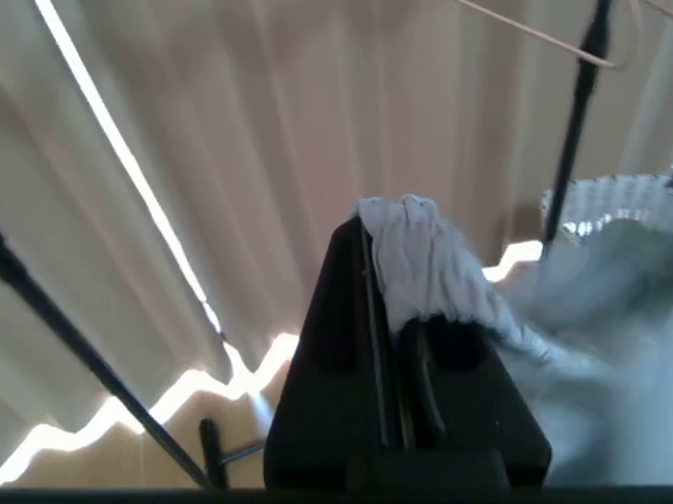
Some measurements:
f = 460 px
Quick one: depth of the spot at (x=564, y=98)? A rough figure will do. 102 centimetres
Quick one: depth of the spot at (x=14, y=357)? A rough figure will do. 98 centimetres
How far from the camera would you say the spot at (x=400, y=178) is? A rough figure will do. 101 centimetres
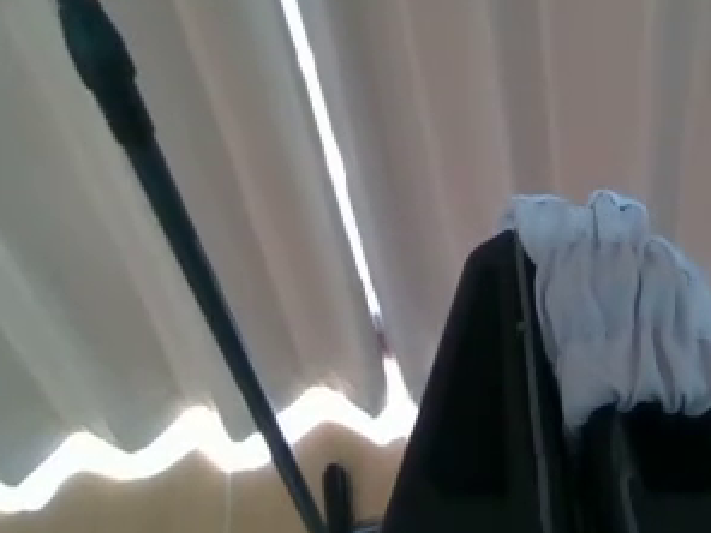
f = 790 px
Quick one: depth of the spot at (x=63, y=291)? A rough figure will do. 111 centimetres
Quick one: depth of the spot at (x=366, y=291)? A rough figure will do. 115 centimetres
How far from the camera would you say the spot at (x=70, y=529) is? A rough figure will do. 118 centimetres
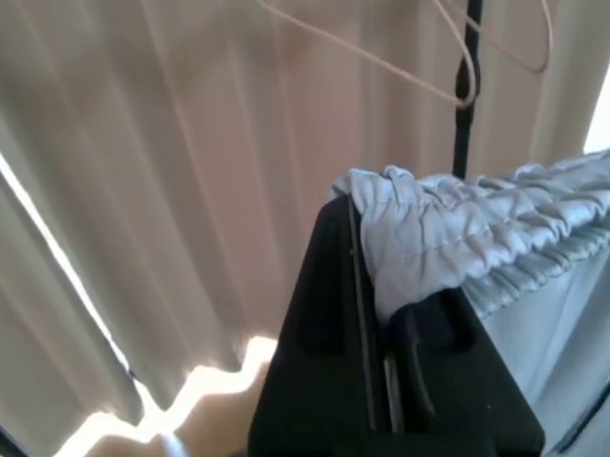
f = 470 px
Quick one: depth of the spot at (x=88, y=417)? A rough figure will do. 114 centimetres
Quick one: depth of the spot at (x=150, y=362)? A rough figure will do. 113 centimetres
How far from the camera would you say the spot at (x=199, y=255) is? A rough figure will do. 102 centimetres
